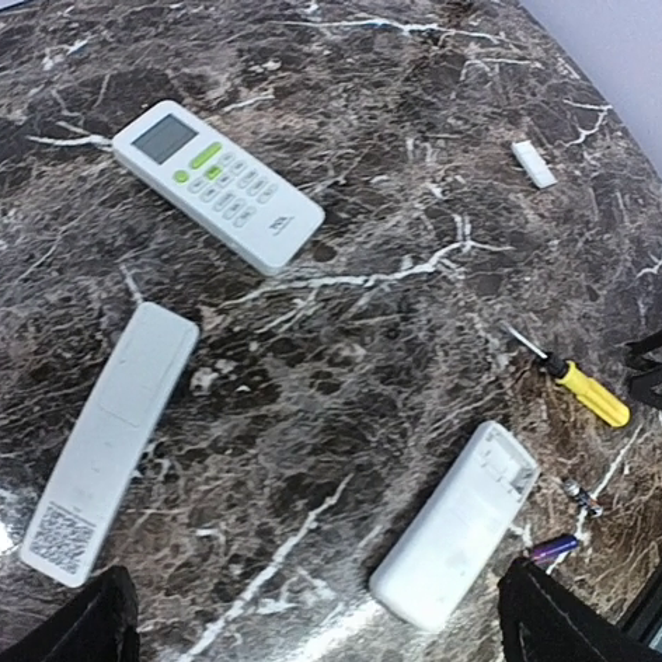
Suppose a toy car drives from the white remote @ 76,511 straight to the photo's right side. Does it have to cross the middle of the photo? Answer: Yes.
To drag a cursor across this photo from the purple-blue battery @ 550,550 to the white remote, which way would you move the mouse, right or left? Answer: Left.
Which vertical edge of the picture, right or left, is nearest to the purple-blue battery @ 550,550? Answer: Right.
